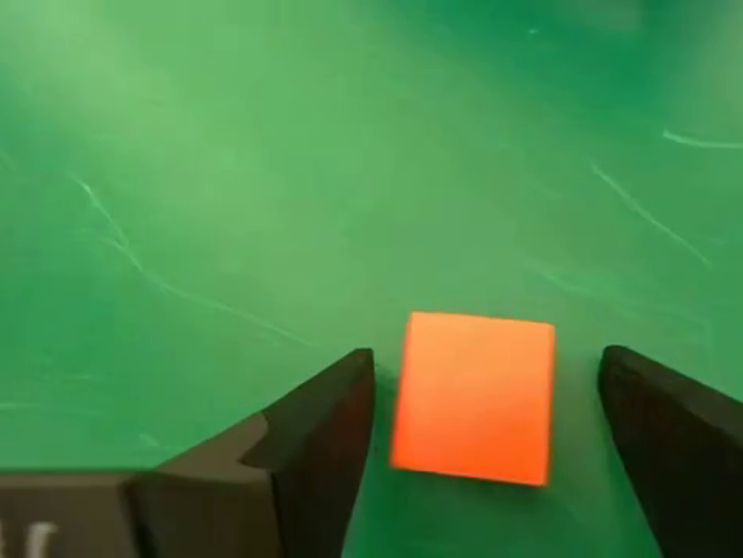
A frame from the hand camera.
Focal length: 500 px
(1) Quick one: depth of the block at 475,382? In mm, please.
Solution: 90 mm.
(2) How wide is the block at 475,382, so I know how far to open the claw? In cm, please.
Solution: 2.7 cm.
